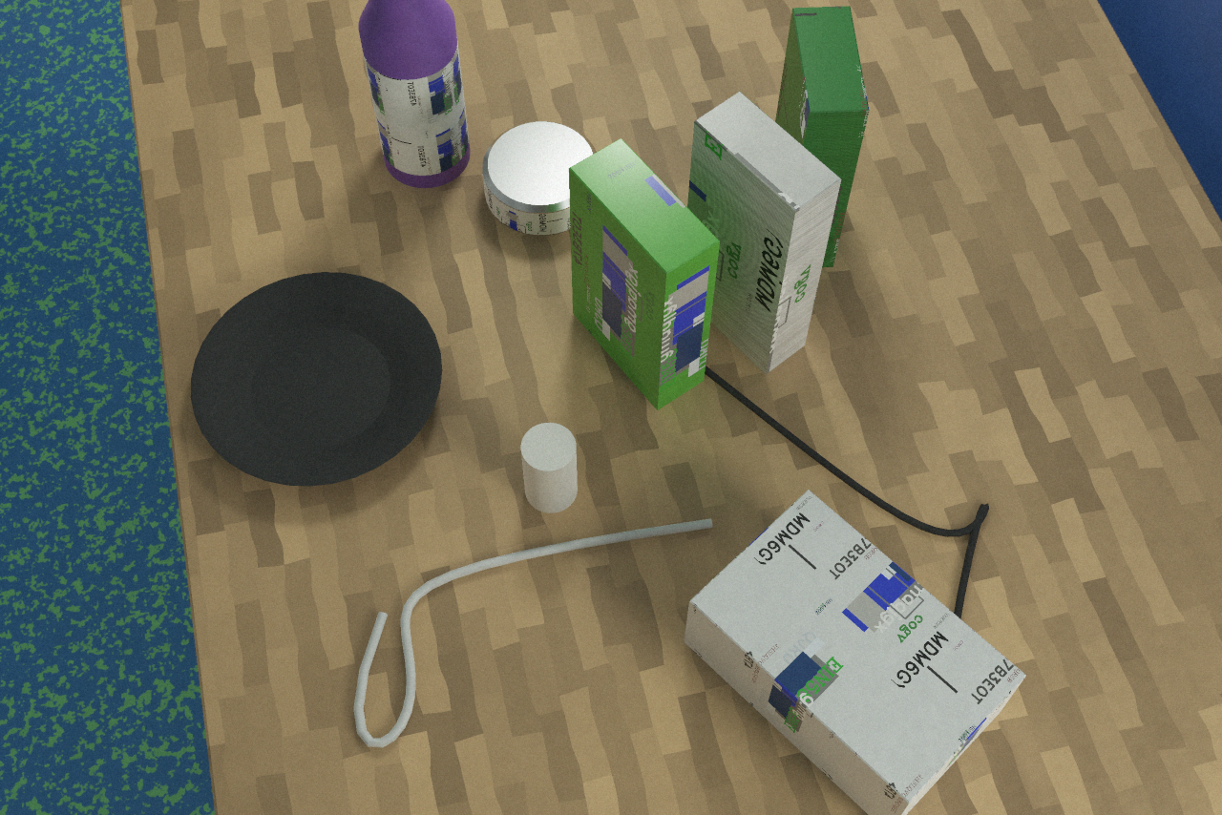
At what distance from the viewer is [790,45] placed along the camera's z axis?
39.12 inches

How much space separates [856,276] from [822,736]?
363 mm

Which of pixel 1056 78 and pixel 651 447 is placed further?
pixel 1056 78

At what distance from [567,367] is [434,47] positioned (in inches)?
9.19

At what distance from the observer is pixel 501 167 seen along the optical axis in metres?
1.079

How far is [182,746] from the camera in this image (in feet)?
5.108

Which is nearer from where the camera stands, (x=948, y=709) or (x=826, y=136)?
(x=948, y=709)

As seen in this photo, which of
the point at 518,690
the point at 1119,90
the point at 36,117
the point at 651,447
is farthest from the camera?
the point at 36,117

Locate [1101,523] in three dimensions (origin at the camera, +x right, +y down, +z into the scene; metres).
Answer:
(0.321, 0.076, 0.979)

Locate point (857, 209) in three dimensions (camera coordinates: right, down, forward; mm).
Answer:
(182, -146, 1106)

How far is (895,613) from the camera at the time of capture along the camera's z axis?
0.874 meters

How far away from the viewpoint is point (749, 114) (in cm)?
90.9

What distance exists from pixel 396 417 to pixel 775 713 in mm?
319

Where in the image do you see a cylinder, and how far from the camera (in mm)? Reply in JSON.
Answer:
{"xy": [549, 467], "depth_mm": 930}

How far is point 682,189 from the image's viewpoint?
111.5 cm

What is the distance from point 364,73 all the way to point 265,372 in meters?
0.279

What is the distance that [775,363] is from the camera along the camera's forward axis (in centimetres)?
103.1

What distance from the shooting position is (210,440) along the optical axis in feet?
3.229
